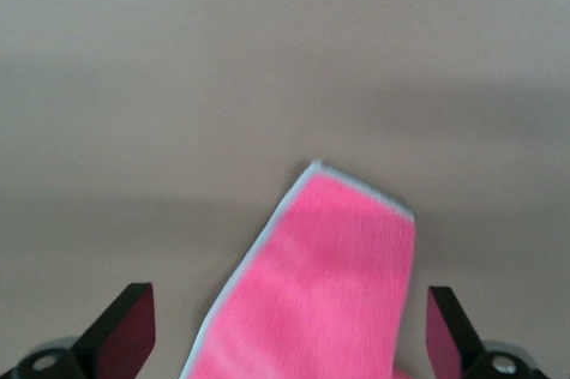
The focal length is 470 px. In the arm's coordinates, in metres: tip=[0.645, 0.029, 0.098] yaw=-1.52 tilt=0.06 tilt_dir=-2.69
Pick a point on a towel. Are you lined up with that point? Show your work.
Towel: pixel (297, 338)
Where the gripper would land: (300, 202)
Offset right in the picture ≈ -0.004 m
Offset up in the picture ≈ -0.082 m
Picture right, in the arm's axes = (cos(yaw), sin(yaw)) = (cos(-1.52), sin(-1.52)) = (0.051, -0.999)
Picture up, in the arm's axes = (-sin(yaw), cos(yaw)) = (0.999, 0.051)
Move = offset right · picture right + offset up · picture up = -0.004 · (0.051, -0.999) + (-0.082) · (0.999, 0.051) = (-0.082, 0.000) m
Target = tip + move = (0.645, 0.029) + (-0.082, 0.000) = (0.563, 0.029) m
Length of the move = √((-0.082)² + 0.000²) = 0.082 m
Lined up (within 0.02 m)? 0.082 ≥ 0.02, so no
